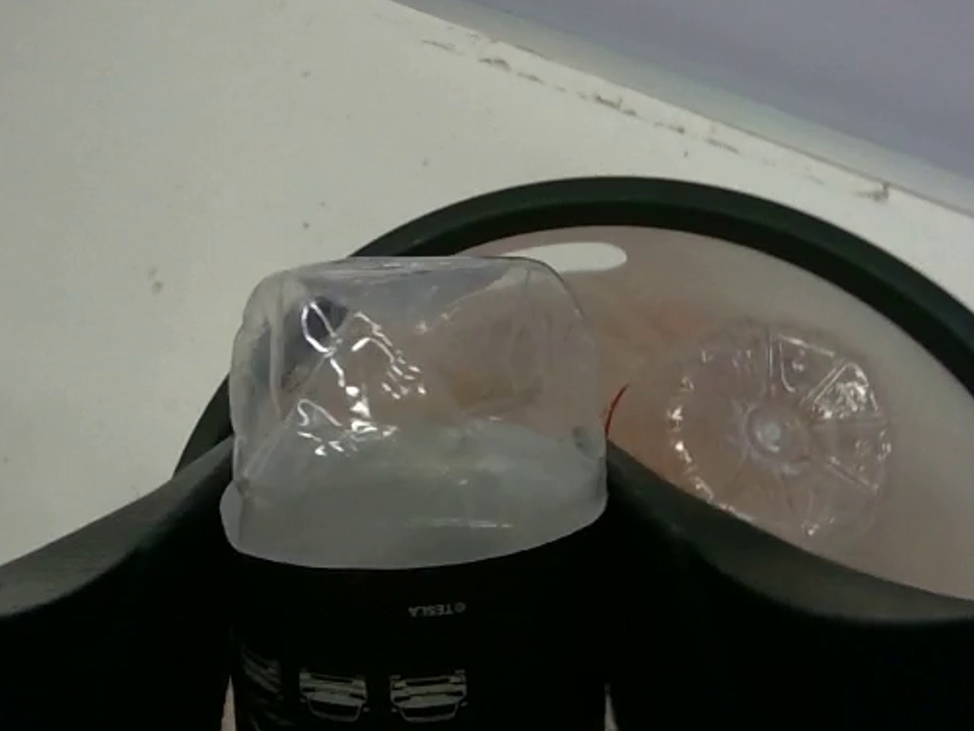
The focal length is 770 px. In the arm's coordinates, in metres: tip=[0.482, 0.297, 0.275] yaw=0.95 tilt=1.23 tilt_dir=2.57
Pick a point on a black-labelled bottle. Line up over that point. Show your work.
Black-labelled bottle: pixel (409, 383)
Going straight down, the gripper lands at: (416, 428)
Error right in the image ≈ 0.003 m
Error up in the image ≈ 0.001 m
Image right, in the arm's axes = (cos(yaw), sin(yaw)) = (cos(0.95), sin(0.95)) = (0.582, 0.813)
Image up, in the arm's axes = (-sin(yaw), cos(yaw)) = (-0.813, 0.582)
Move = error right * image right + error up * image up = 0.003 * (0.582, 0.813) + 0.001 * (-0.813, 0.582) = (0.001, 0.003) m
New position = tip + move = (0.482, 0.297) + (0.001, 0.003) = (0.483, 0.300) m
Length of the move = sqrt(0.001^2 + 0.003^2) = 0.003 m
Already lined up (within 0.02 m)? 0.003 < 0.02, so yes
